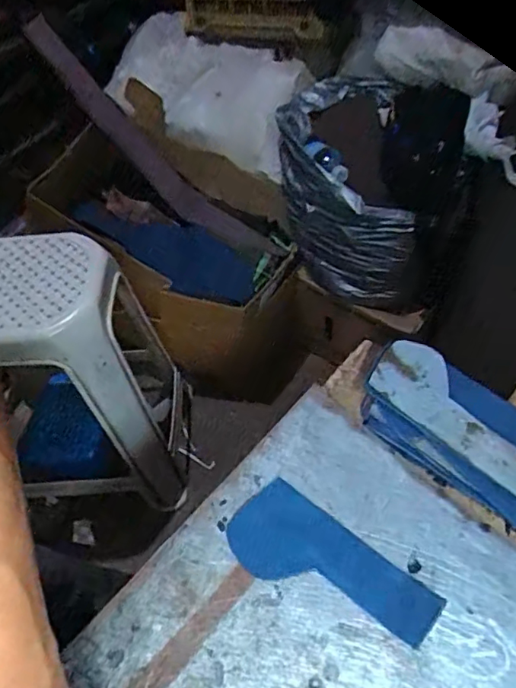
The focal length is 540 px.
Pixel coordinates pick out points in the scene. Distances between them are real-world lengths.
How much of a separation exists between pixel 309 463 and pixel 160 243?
1267mm

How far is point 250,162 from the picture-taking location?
144.2 centimetres

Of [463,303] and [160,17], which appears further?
[160,17]

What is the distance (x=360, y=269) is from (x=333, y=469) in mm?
903

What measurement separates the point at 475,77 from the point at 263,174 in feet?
1.758

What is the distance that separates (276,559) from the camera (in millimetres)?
360

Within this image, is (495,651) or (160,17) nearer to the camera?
(495,651)

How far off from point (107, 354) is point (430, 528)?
2.336 ft

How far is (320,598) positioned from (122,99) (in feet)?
4.927

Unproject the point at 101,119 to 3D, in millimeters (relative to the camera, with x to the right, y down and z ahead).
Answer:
(-431, -620, 1487)

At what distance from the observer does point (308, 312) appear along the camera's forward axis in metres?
1.436

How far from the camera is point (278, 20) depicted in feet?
4.056

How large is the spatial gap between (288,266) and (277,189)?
0.685 feet

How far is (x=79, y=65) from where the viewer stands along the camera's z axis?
54.51 inches

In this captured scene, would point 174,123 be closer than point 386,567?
No

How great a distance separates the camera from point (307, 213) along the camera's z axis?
1.236 meters

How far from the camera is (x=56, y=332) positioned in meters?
0.913

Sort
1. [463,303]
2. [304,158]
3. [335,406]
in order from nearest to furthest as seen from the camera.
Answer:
[335,406]
[304,158]
[463,303]

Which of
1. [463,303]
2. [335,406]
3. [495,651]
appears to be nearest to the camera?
[495,651]

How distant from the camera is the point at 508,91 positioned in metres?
1.084

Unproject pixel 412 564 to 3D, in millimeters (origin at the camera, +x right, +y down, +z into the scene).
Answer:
(103, 147, 359)

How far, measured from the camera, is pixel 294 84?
132.9cm

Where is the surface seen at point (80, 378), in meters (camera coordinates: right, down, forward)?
(-0.312, 0.061, 0.947)
